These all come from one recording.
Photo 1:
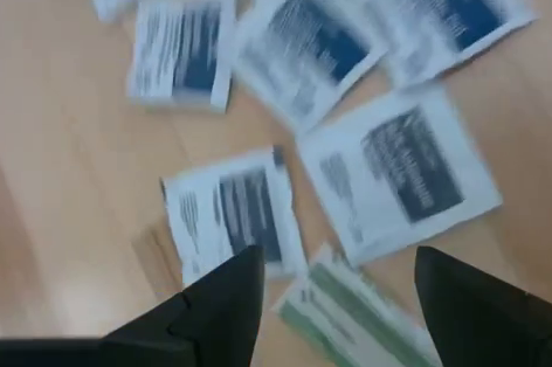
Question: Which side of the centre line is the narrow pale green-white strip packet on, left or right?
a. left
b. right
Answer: b

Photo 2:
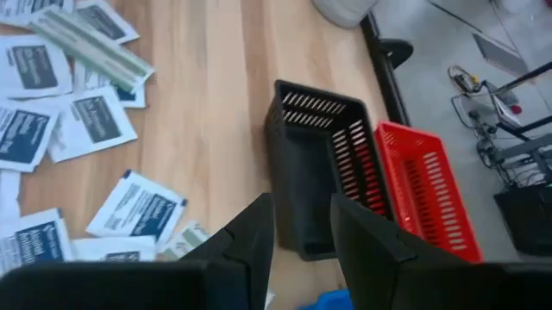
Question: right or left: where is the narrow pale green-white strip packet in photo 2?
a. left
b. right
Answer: a

